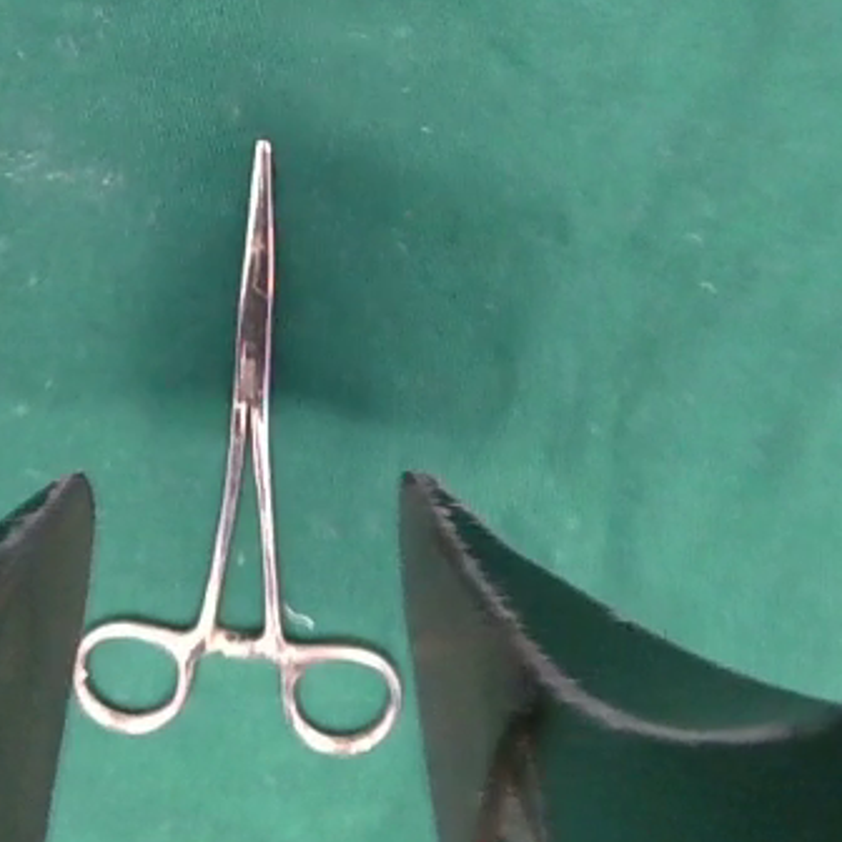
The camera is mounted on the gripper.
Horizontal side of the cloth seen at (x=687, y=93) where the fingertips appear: left
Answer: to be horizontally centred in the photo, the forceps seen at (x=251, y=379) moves right.
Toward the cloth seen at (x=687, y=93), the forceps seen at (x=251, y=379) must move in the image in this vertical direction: up.
